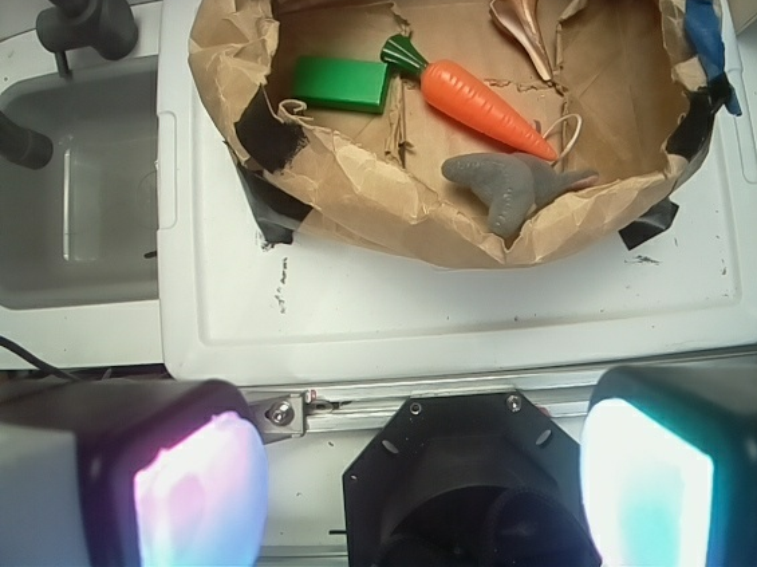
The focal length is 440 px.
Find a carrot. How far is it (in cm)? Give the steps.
Pixel: (450, 87)
Endpoints: (384, 47), (556, 154)
Size in the image = √((556 - 384)² + (154 - 47)²) = 203 px
Physical size ≈ 12.8 cm
Distance from the camera = focal length × physical size / size in the image = 440 × 12.8 / 203 = 27.7 cm
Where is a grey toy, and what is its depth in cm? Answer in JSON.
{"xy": [513, 184], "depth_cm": 23.9}
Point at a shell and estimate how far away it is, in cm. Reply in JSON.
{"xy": [513, 7], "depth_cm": 28.0}
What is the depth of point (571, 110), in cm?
28.8
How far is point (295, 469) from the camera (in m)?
0.284
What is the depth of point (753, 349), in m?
0.277
